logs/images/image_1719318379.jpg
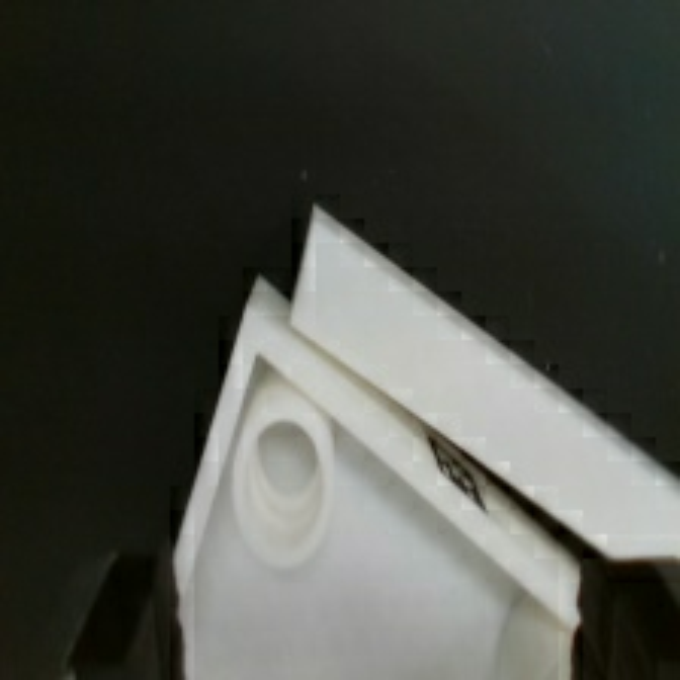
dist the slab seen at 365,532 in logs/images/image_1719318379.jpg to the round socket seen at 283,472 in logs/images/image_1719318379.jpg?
36 millimeters.

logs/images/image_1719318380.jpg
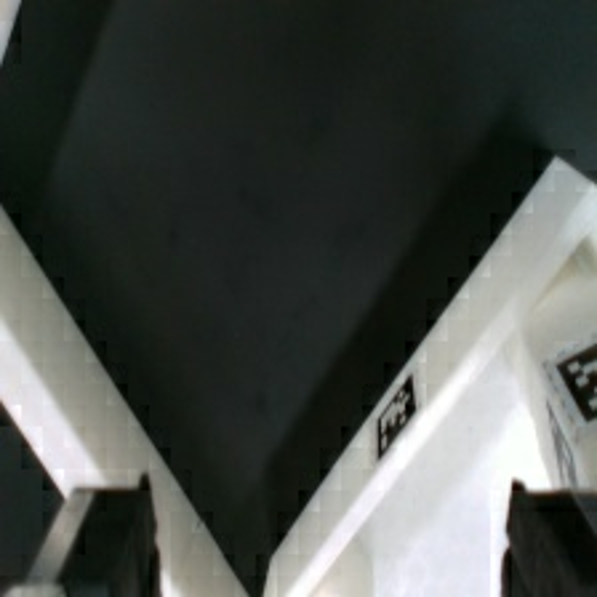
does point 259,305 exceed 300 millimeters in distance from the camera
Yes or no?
No.

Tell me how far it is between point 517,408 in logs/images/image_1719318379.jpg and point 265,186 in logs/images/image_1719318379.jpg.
96 millimeters.

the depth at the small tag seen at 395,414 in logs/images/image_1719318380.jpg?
175 millimeters.

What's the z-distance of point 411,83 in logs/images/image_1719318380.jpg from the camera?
166 millimeters.

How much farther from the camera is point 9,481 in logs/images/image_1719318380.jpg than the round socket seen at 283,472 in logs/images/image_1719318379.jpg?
61 millimeters.

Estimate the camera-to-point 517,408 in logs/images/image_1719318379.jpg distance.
157 millimeters.

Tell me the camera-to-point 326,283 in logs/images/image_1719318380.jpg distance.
186 millimeters.

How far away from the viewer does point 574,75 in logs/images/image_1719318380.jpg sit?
157 millimeters.

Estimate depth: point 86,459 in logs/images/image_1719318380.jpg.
189 millimeters.

